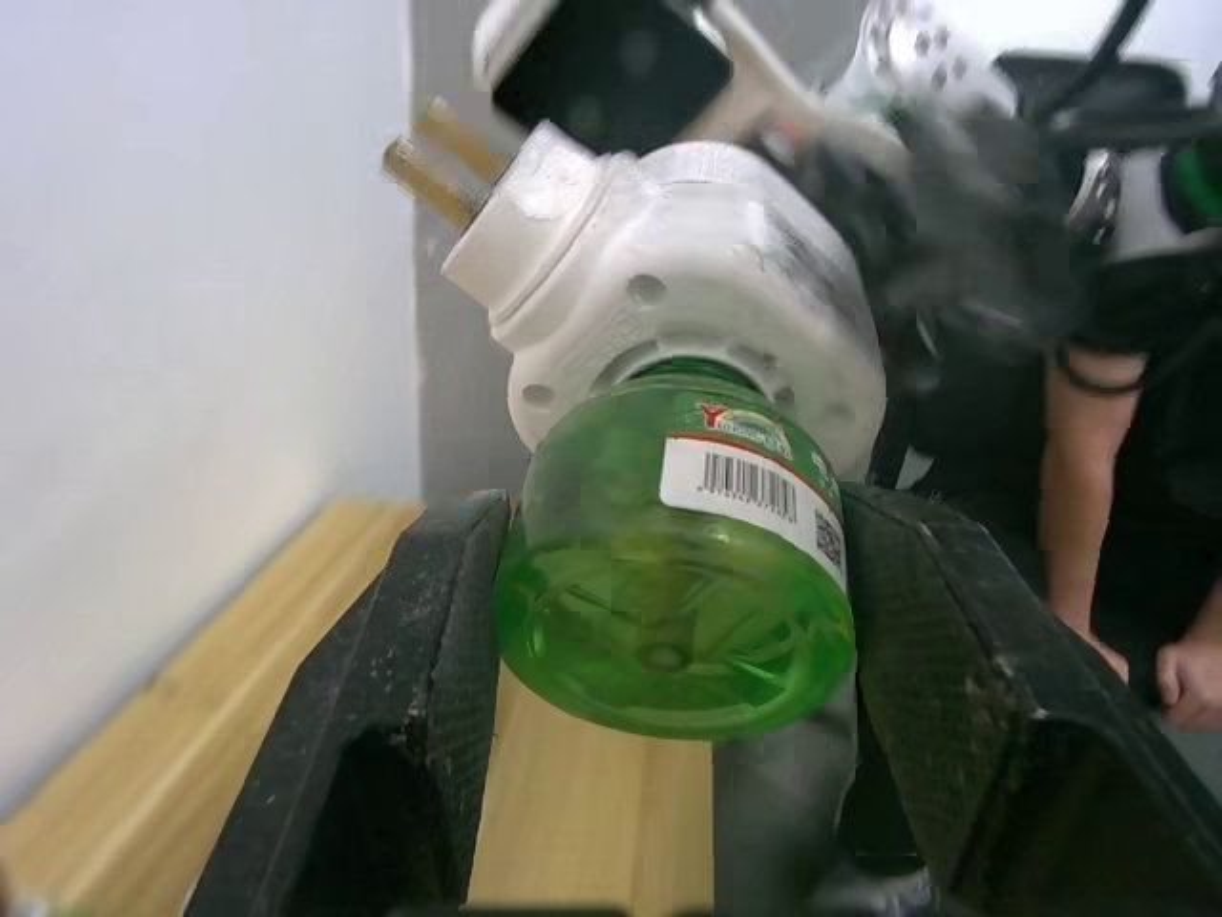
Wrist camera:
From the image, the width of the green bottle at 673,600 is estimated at 3.8 centimetres.
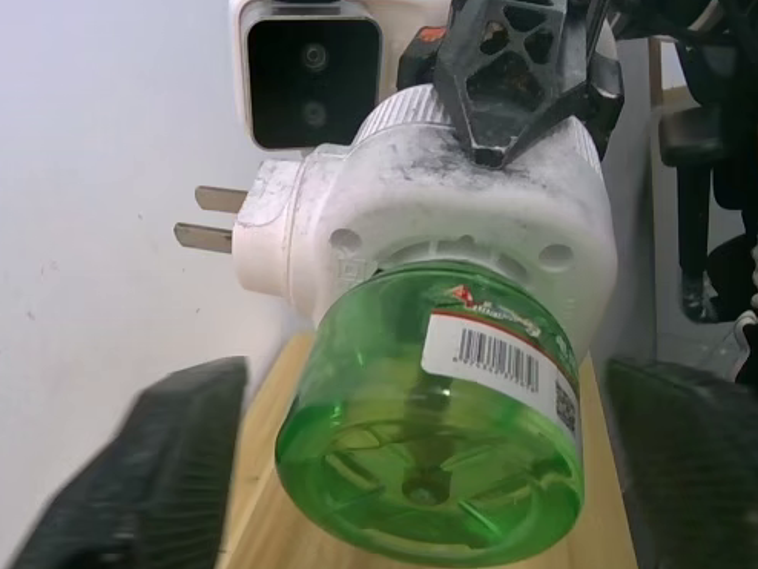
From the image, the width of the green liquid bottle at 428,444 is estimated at 4.2 centimetres.
